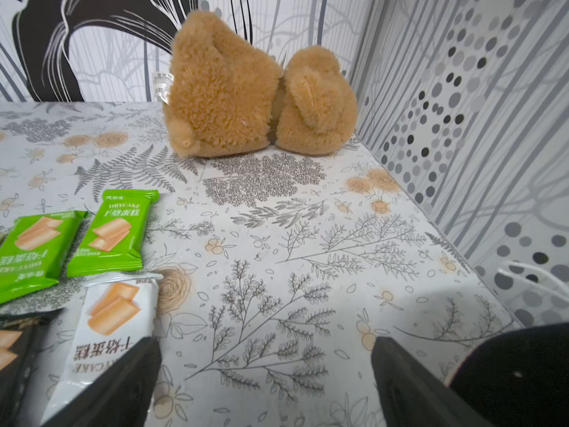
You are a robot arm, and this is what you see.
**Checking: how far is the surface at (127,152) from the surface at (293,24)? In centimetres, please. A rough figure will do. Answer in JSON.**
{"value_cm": 33}

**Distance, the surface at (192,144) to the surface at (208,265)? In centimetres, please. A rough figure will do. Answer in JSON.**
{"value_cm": 12}

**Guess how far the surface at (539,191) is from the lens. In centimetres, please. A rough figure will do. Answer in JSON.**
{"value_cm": 25}

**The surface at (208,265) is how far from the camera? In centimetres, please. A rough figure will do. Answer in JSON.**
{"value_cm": 20}

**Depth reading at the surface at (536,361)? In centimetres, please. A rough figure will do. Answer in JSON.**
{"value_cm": 10}

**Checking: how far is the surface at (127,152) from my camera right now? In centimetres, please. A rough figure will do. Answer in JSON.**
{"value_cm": 29}

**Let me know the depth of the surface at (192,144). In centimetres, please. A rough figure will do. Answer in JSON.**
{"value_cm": 24}

